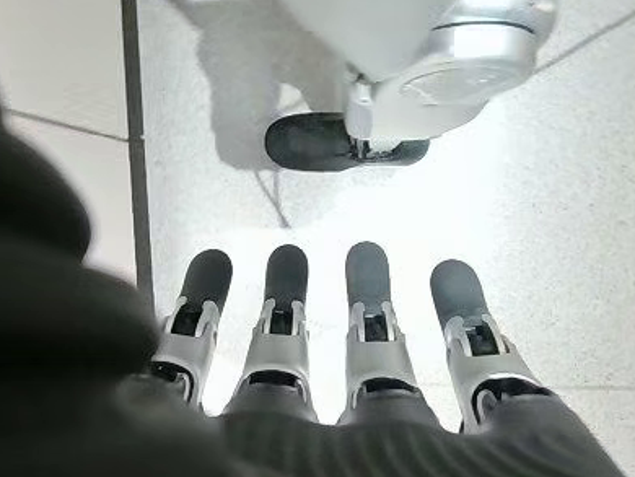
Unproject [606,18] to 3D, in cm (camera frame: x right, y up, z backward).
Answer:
(28.1, 21.4, -50.7)

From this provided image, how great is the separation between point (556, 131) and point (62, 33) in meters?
0.458

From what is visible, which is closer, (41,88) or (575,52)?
(41,88)

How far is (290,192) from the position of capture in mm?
518

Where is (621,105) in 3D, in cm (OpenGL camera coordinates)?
(29.8, 13.1, -50.8)

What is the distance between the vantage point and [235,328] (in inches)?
20.77

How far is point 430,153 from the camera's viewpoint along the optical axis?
1.690 feet

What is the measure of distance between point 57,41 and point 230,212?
0.732ft

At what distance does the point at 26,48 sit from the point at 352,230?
1.079ft

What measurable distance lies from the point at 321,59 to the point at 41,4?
262 mm

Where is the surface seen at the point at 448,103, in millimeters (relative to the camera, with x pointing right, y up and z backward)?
(82, 85, -317)

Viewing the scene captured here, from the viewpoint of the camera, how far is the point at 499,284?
518 millimetres

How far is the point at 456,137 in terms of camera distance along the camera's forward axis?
20.23 inches

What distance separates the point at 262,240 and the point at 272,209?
0.035 metres

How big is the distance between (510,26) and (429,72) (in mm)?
44

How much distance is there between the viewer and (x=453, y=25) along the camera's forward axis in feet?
0.853

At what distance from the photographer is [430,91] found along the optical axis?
0.296m

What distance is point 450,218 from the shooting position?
516 millimetres

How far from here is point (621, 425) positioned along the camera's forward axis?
0.517 m

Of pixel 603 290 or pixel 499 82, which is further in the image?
pixel 603 290

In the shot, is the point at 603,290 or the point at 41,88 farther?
the point at 603,290
